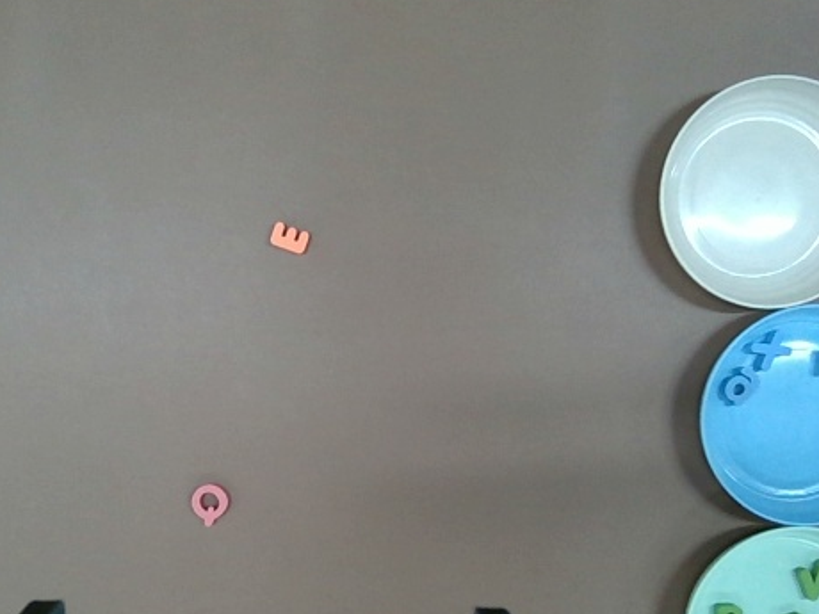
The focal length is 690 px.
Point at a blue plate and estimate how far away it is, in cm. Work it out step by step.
Pixel: (789, 412)
Endpoints: (788, 308), (788, 524)
Apparent span = 524 - 308 = 216 px
Physical span ≈ 19.4 cm
Depth = focal length · physical span / apparent span = 690 · 19.4 / 216 = 62.0 cm
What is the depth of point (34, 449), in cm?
63.5
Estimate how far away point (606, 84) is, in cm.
60.8
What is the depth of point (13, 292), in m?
0.624
